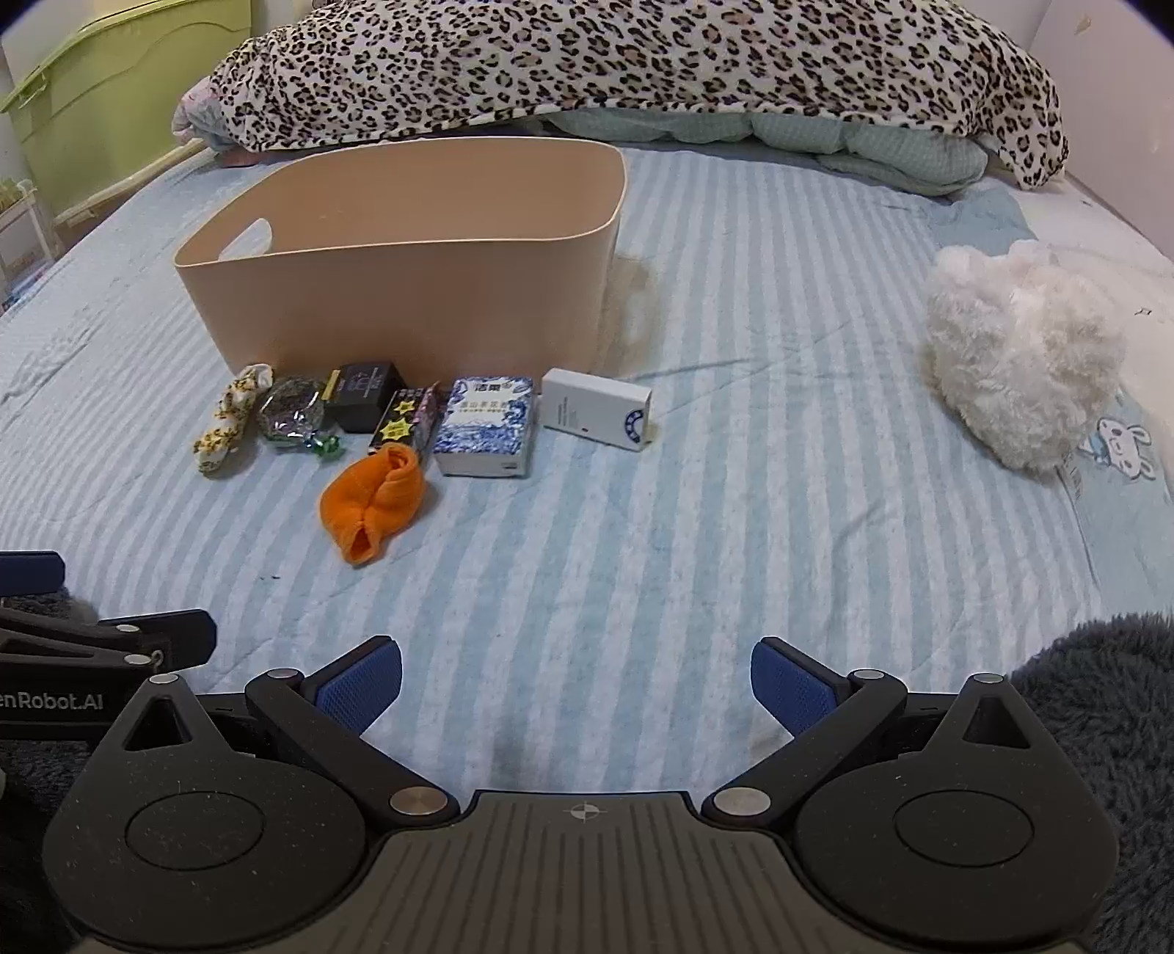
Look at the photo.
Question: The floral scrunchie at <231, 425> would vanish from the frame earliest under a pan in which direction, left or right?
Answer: right

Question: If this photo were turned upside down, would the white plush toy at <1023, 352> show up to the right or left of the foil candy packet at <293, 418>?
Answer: left

